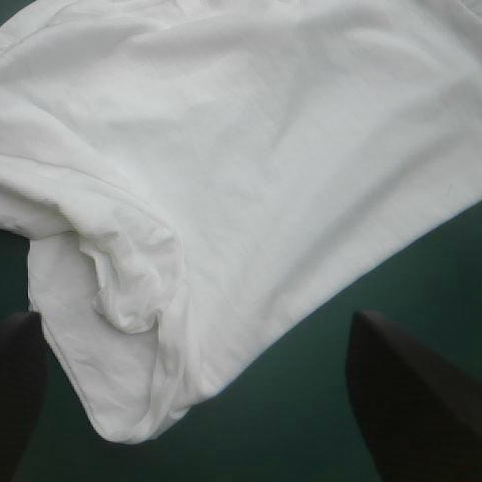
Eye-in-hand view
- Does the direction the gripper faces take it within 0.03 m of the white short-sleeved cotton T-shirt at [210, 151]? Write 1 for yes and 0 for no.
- 1
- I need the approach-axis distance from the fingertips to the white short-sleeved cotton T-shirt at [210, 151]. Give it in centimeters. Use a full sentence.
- The forward offset of the white short-sleeved cotton T-shirt at [210, 151] from the gripper's fingertips along the tool axis is 24.5 cm.
